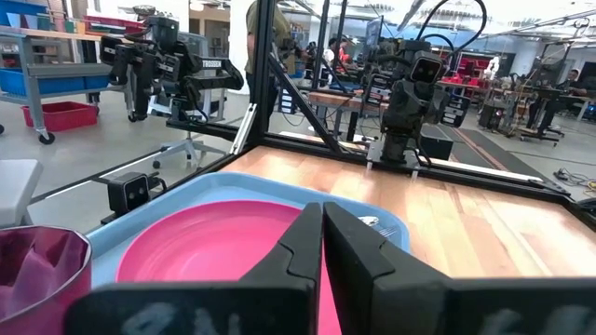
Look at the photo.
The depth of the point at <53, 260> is 20 cm.
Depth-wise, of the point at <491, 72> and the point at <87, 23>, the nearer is the point at <87, 23>.
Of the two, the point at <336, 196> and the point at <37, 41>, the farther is the point at <37, 41>.
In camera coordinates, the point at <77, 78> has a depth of 317 cm.
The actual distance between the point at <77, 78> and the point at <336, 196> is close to 372 cm.
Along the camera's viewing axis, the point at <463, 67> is 470 cm out.
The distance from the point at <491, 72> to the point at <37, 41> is 574 cm.
